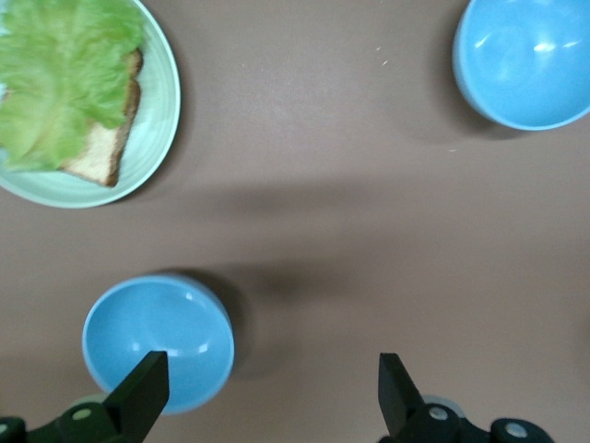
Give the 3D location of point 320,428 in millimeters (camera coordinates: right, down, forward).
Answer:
(26, 231, 404)

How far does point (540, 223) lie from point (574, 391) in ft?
0.68

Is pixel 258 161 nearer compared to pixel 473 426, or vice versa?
pixel 473 426

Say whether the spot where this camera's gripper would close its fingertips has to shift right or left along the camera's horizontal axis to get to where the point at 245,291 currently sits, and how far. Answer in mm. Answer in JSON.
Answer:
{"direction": "left", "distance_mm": 43}

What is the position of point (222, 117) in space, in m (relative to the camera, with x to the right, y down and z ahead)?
(-0.069, -0.099, 0.329)

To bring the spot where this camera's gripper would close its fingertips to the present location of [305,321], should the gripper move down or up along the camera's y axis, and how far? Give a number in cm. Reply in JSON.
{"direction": "down", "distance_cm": 3.9}

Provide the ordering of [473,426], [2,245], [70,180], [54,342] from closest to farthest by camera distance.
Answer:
[473,426] < [70,180] < [2,245] < [54,342]

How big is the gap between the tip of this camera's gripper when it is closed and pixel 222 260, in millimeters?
206

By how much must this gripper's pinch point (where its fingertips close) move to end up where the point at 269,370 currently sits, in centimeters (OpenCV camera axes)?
(-2.0, 9.5, 22.2)

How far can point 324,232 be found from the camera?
1.165ft

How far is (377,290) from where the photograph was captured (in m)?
0.37

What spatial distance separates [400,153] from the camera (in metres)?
0.34

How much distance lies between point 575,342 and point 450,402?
0.497ft

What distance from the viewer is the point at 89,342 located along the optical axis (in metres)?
0.32

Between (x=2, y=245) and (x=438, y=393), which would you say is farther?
(x=438, y=393)

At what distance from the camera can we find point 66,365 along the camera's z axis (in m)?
0.38

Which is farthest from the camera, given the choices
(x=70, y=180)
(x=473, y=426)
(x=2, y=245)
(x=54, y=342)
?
(x=54, y=342)

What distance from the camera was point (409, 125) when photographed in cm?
33.5

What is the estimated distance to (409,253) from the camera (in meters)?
0.36

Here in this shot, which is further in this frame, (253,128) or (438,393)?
(438,393)

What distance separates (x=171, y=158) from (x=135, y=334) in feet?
0.58

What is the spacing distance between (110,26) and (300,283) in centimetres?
28.0

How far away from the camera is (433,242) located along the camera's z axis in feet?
1.18

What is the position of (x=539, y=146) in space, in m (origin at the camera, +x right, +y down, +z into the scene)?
(0.234, -0.077, 0.343)

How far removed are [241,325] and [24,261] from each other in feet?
0.74

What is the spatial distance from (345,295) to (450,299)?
112mm

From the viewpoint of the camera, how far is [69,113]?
295 millimetres
